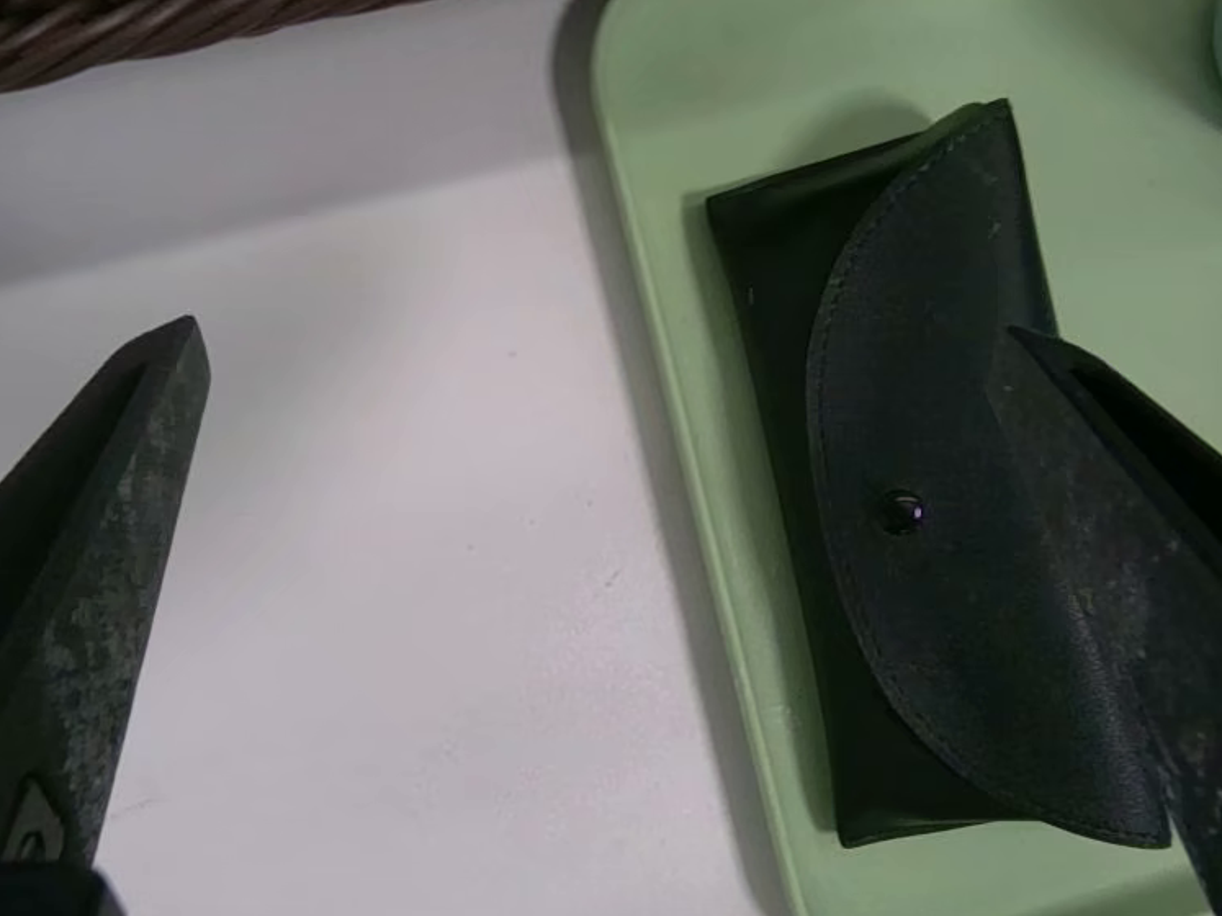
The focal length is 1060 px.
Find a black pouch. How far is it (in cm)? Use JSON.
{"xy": [877, 241], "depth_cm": 23.8}
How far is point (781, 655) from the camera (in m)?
0.263
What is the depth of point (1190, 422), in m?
0.279
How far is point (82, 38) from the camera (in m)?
0.161
